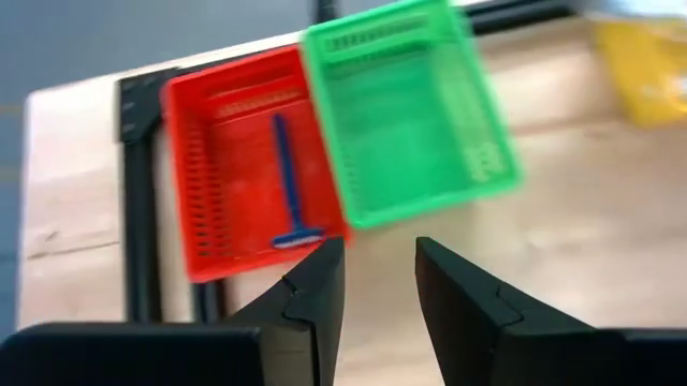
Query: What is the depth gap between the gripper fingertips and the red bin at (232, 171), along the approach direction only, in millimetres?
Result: Estimated 189 mm.
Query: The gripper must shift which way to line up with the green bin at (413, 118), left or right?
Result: From what I can see, right.
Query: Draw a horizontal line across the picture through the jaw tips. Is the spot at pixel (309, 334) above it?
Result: Nope.
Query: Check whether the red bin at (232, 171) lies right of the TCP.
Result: Nope.
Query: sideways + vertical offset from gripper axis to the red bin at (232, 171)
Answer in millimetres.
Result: It's 108 mm left and 26 mm down in the gripper's frame.
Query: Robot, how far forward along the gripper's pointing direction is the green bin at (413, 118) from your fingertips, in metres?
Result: 0.198 m forward.
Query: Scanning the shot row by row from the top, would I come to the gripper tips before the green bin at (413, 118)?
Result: Nope.
